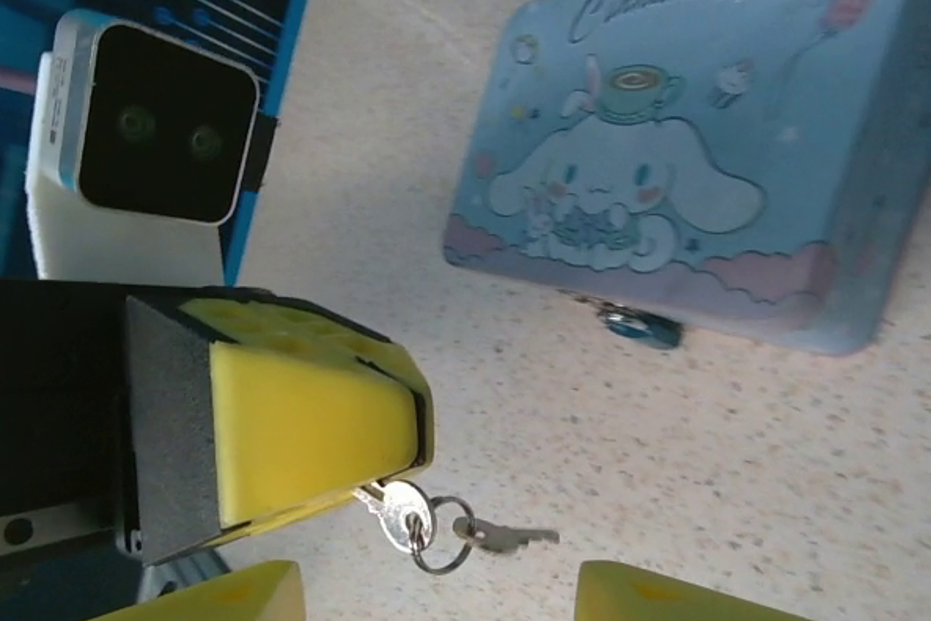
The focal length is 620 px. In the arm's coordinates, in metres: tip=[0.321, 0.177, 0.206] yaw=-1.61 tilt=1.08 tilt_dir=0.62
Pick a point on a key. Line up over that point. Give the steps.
Key: pixel (398, 503)
Spot straight below the gripper: (861, 568)
Gap right in the image ≈ -0.023 m
Gap up in the image ≈ 0.014 m
Image right, in the arm's axes = (cos(yaw), sin(yaw)) = (cos(-1.61), sin(-1.61)) = (-0.039, -0.999)
Image up, in the arm's axes = (-sin(yaw), cos(yaw)) = (0.999, -0.039)
Move = gap right × image right + gap up × image up = -0.023 × (-0.039, -0.999) + 0.014 × (0.999, -0.039) = (0.015, 0.022) m
Goal = tip + move = (0.321, 0.177) + (0.015, 0.022) = (0.336, 0.199) m
Length of the move = √(0.015² + 0.022²) = 0.027 m
Lined up before the move (within 0.02 m)? 0.027 ≥ 0.02, so no
